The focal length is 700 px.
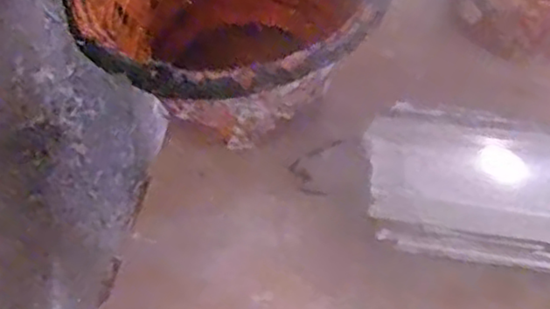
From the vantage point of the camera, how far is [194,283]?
0.556m

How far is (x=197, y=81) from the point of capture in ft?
1.565

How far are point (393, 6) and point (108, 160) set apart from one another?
2.196 feet

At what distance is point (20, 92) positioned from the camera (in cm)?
83.4

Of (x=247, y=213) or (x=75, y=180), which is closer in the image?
(x=247, y=213)

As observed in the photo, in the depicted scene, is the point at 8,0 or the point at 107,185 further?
the point at 107,185

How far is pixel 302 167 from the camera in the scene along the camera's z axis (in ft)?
2.010

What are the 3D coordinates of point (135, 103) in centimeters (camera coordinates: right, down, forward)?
(-25.6, -9.4, 126.6)

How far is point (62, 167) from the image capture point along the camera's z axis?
3.336 ft

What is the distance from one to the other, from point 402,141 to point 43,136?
0.534 meters

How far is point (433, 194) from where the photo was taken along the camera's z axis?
1.764 feet

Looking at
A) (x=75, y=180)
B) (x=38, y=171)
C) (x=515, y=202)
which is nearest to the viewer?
(x=515, y=202)

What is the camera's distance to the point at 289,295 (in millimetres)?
555

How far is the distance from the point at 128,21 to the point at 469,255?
0.343m

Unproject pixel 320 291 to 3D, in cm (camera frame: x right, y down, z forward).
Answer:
(3.5, 10.8, 55.6)

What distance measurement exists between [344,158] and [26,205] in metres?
0.467

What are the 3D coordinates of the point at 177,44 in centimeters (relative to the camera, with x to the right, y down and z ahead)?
(-9.7, -10.9, 67.6)

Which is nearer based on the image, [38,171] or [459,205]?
[459,205]

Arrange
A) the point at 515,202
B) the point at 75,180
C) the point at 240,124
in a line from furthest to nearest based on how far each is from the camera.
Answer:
the point at 75,180
the point at 240,124
the point at 515,202

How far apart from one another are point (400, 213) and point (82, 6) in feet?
0.947

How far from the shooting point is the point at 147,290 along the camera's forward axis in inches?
21.59

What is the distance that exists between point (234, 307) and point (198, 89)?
180 mm

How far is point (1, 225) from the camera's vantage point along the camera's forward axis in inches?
32.12
